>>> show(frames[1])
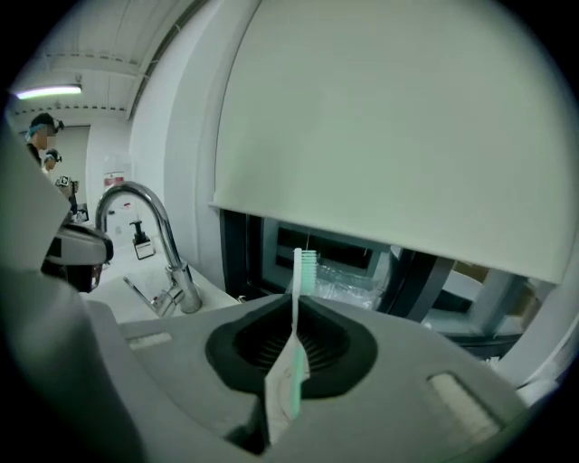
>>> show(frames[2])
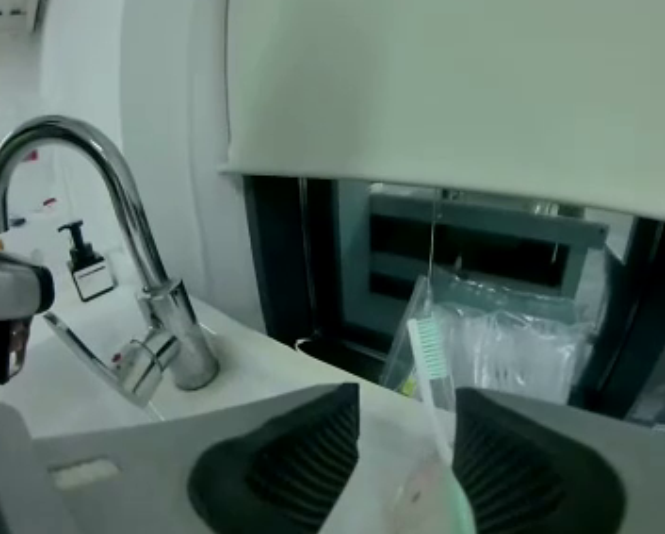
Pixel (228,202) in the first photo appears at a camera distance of 454 millimetres.
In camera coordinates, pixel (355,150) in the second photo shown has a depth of 351 millimetres.
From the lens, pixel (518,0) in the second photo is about 174 millimetres away.
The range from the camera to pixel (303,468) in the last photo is 75 millimetres.
